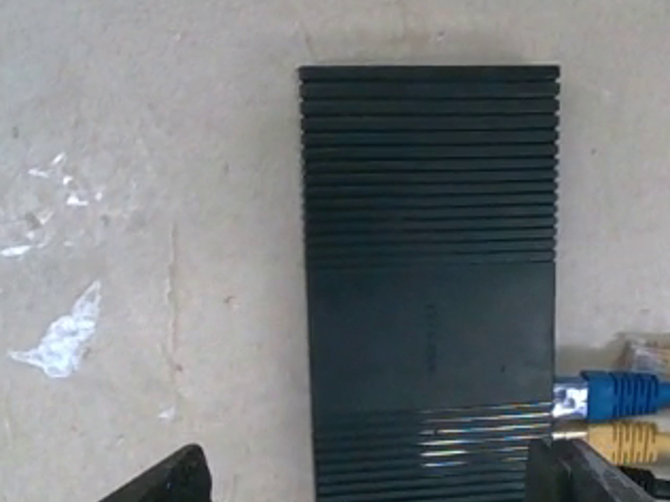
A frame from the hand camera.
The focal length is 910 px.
Question: Estimate the camera's range to the surface at x=361, y=121. Roughly is fine.
Answer: about 0.23 m

Question: Tell me which of the surface at x=136, y=486 and the surface at x=598, y=58 is more distant from the lens.
Answer: the surface at x=598, y=58

Question: the depth at the surface at x=473, y=354? Roughly is fine.
Answer: about 0.24 m

Question: Depth estimate for the surface at x=666, y=477, please. Roughly is fine.
Answer: about 0.27 m

Question: Depth reading at the surface at x=274, y=32? Roughly is fine.
Answer: about 0.25 m

Question: how far apart the surface at x=598, y=58 and the surface at x=473, y=354
Roughly is fine.
Answer: about 0.09 m

Question: Along the viewing direction, how far away is the surface at x=274, y=329? Roughly is fine.
Answer: about 0.26 m

Question: If I drew a straight line from the surface at x=666, y=477 to the surface at x=274, y=32, how long would it be? Roughly is fine.
Answer: about 0.18 m

